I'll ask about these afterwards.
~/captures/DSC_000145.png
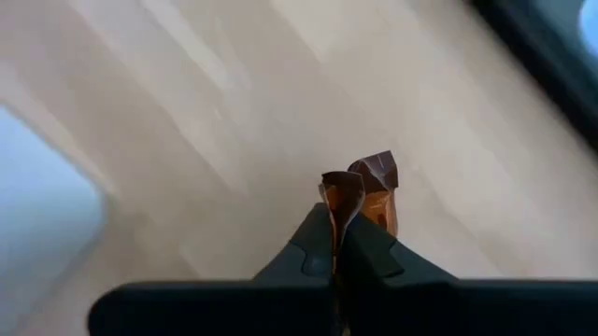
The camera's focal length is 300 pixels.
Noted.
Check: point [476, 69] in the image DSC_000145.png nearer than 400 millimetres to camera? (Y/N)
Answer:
Y
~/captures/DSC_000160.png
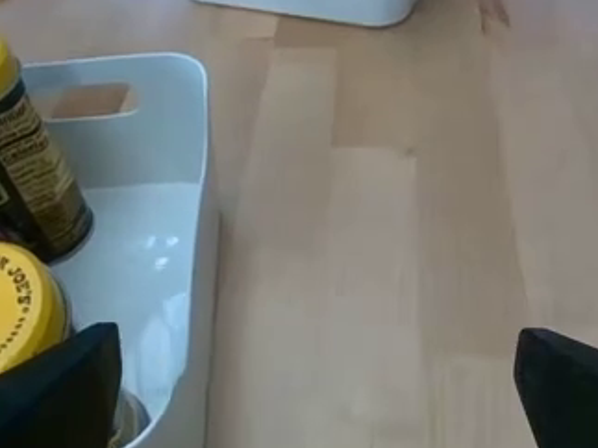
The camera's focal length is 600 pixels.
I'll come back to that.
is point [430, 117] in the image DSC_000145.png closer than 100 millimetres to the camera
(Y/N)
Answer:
N
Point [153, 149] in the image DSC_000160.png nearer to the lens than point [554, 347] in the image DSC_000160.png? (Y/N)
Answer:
N
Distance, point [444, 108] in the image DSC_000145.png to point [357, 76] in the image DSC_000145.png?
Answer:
Looks like 59 millimetres.
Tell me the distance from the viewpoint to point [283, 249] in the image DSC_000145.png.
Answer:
That's 71 millimetres.
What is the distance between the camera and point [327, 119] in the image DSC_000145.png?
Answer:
About 185 millimetres.
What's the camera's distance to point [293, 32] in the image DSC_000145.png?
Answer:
It's 184 millimetres away.
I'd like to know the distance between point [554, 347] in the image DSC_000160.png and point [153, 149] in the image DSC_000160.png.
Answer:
approx 257 millimetres
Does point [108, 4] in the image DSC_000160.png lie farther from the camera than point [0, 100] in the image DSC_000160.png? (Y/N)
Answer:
Y
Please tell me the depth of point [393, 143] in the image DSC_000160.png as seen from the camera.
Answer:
It's 352 millimetres away.
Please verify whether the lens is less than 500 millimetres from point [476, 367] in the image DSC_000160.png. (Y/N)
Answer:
Y
